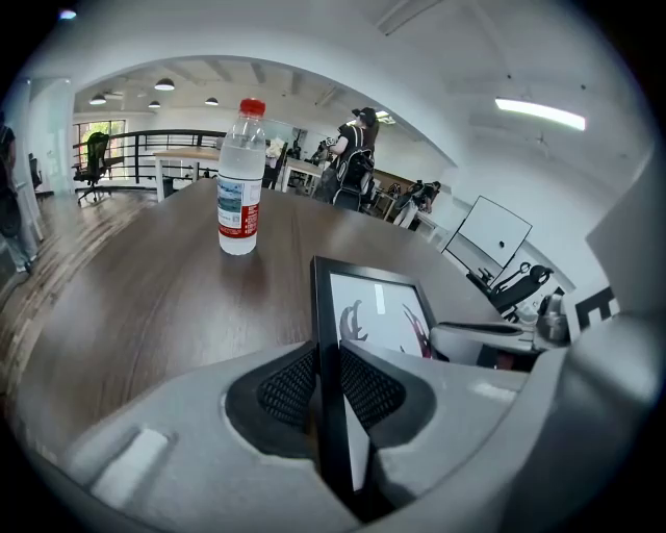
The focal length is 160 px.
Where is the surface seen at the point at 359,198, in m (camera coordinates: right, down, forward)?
(0.307, -0.645, 1.459)

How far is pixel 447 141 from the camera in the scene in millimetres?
2205

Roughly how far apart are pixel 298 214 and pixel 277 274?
0.28 meters

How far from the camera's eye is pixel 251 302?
0.19 m

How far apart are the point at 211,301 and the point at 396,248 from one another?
54.1 centimetres

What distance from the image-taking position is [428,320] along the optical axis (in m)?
0.16

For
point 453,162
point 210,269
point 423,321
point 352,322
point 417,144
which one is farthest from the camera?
point 417,144

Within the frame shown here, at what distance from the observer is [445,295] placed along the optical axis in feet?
1.26

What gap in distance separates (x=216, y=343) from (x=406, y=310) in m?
0.20

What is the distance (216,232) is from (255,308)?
7.58 inches

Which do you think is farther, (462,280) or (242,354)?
(462,280)

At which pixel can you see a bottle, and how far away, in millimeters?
[240,176], 169 millimeters

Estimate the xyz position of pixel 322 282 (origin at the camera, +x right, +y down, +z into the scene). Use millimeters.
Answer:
(-5, 16, 137)

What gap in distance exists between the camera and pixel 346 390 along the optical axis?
0.309 feet

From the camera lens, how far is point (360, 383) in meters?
0.08

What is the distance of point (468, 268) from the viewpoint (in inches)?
98.05

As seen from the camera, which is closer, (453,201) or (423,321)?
(423,321)

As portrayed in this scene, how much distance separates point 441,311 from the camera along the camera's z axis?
31.2cm
